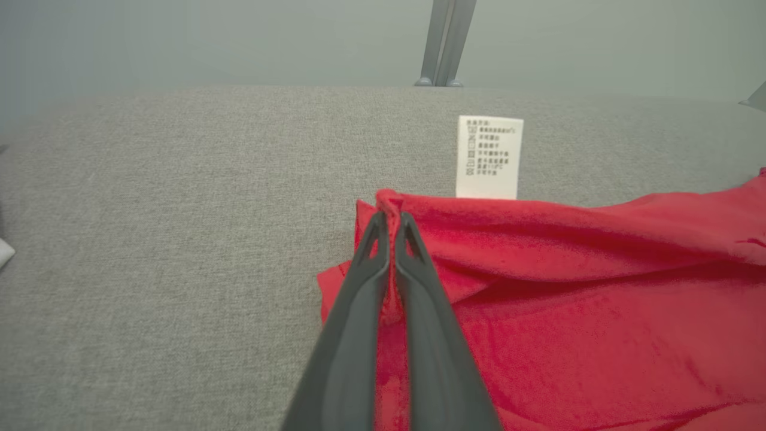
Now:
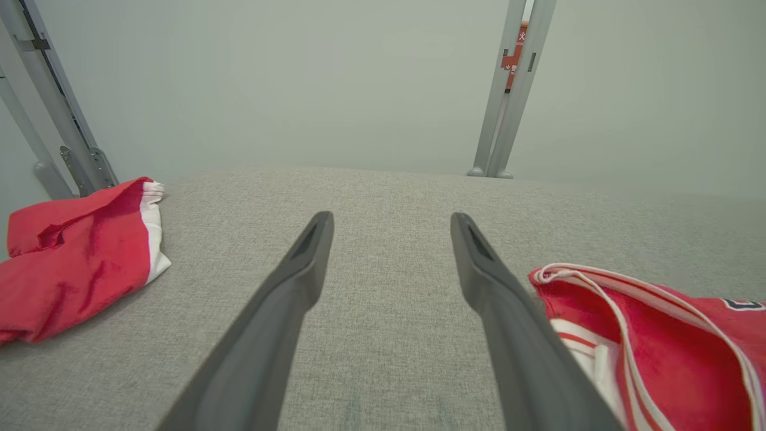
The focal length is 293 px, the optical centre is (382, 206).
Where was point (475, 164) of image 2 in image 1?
[422, 74]
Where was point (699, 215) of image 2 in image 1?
[658, 118]
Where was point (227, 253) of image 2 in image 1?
[98, 224]
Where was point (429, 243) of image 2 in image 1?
[384, 177]
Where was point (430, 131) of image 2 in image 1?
[369, 33]
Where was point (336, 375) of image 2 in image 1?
[278, 378]
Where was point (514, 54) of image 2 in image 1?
out of view
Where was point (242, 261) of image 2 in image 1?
[121, 234]
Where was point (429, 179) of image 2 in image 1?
[375, 93]
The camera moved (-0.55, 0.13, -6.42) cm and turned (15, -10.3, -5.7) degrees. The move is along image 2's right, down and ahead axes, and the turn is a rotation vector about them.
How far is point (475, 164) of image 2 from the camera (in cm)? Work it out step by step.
Same point in image 1: (422, 74)
Lens distortion: small
Without the rotation = (422, 74) rotated by (-15, 10.3, 5.7) degrees = (481, 162)
Disparity in x = 481 - 475 = 6 px, too small to triangulate
Depth by eye: about 70.4 cm
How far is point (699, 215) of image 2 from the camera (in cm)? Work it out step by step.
Same point in image 1: (658, 118)
Lens distortion: too large to triangulate
Depth by eye: about 34.1 cm
